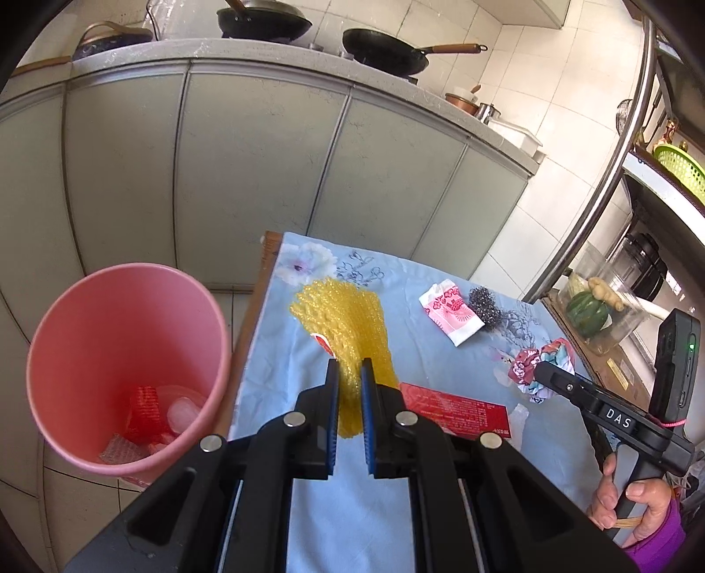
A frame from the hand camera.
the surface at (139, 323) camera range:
26 cm
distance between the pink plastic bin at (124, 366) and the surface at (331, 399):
35 cm
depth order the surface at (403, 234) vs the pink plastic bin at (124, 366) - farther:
The surface at (403, 234)
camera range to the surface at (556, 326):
44 cm
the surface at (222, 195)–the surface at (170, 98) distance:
31 cm
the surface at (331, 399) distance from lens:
9 cm
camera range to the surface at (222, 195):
61 cm
